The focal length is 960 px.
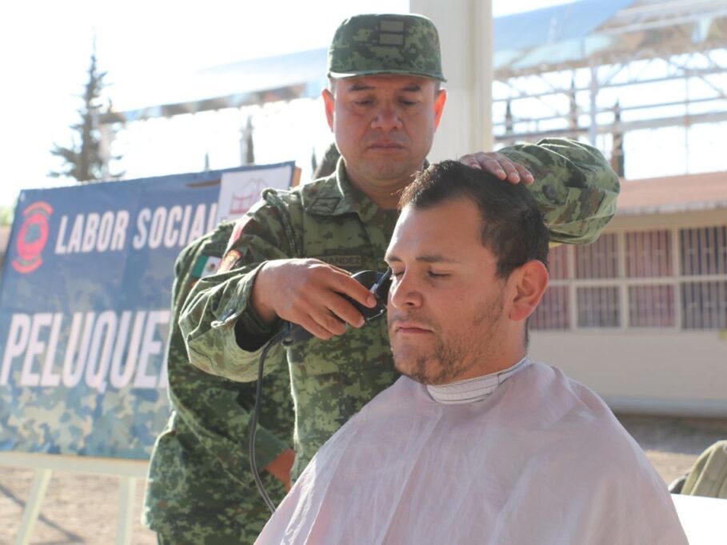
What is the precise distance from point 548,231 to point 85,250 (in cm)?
315

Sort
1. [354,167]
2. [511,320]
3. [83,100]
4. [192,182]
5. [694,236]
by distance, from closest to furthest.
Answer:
[511,320]
[354,167]
[192,182]
[694,236]
[83,100]

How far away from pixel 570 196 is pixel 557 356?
38.9 feet

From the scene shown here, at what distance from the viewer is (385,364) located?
1976mm

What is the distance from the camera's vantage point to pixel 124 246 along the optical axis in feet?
14.0

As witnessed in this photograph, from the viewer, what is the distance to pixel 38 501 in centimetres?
423

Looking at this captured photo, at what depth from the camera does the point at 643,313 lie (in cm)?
1279

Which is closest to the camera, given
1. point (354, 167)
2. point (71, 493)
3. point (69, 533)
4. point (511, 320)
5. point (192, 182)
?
point (511, 320)

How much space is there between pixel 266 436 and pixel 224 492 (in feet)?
0.88

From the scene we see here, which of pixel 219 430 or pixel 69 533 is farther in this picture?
pixel 69 533

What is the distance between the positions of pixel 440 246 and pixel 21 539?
3.28 meters

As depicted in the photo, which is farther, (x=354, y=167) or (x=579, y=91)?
(x=579, y=91)

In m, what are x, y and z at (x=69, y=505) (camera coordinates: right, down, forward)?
(-2.43, 1.92, 7.91)

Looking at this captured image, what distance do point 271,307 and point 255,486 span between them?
1208 millimetres

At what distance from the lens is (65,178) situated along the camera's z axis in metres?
39.5

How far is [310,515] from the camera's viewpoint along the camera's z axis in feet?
5.65

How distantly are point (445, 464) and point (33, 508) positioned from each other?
10.2 feet

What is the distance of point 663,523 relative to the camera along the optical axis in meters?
1.36

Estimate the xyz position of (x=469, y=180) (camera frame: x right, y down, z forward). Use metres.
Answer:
(0.18, -0.15, 1.60)

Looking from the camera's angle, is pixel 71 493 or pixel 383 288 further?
pixel 71 493

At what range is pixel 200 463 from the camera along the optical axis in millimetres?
2740

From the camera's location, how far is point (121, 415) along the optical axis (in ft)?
13.2

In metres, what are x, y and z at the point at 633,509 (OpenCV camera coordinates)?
(0.38, 0.33, 1.36)
